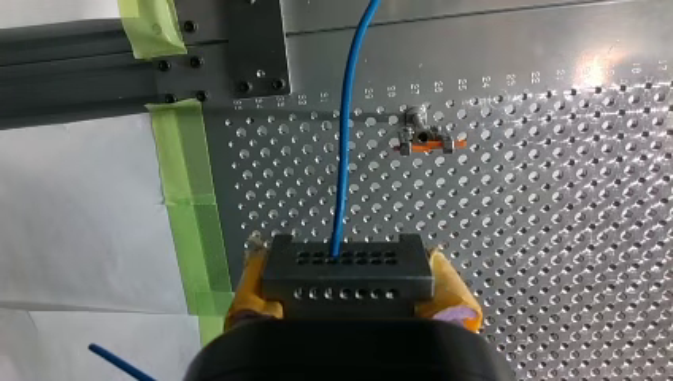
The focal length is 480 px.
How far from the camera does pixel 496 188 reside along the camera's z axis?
0.432m

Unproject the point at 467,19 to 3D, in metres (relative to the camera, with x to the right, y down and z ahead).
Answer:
(0.107, -0.152, 0.397)

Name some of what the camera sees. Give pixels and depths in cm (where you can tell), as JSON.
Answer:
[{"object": "dark connector", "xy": [346, 269]}, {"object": "perforated table", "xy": [556, 238], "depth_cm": 44.3}, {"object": "blue cable", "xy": [345, 143]}, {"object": "clip post", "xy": [421, 142], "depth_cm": 27.4}]

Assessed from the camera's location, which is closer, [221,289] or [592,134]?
[592,134]

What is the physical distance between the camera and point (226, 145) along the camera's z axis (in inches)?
17.59

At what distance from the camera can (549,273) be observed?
44.9cm

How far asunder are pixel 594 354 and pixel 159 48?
1.643 ft

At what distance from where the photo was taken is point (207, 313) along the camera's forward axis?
49.7 cm

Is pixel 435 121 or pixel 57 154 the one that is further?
pixel 57 154

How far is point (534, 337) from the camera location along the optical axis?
471 mm

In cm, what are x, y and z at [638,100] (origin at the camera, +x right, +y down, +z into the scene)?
(25.1, -8.6, 40.1)

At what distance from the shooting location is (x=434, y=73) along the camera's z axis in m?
0.411

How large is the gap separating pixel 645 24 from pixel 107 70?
1.531ft

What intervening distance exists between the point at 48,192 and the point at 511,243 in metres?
0.457

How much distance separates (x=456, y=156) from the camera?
42.8cm

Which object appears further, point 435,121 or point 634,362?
point 634,362

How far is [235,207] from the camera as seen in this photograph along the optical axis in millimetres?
462

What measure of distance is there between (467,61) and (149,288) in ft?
1.247
